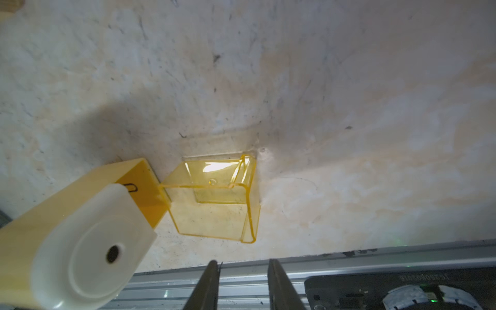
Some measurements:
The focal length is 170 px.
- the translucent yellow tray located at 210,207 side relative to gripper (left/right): left
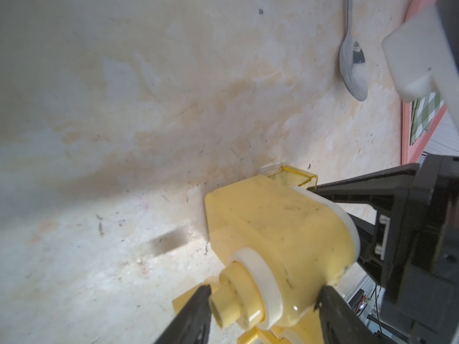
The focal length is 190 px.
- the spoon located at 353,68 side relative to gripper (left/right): right
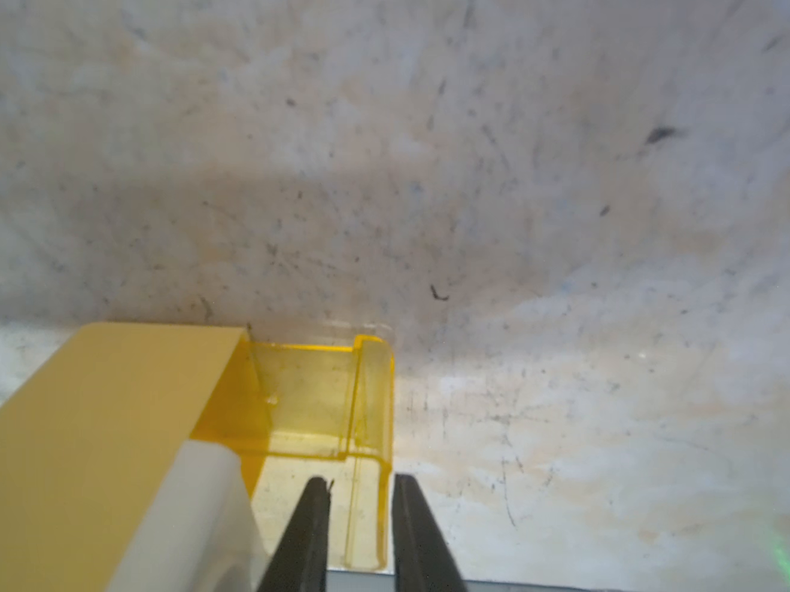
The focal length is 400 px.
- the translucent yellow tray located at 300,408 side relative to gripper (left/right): left
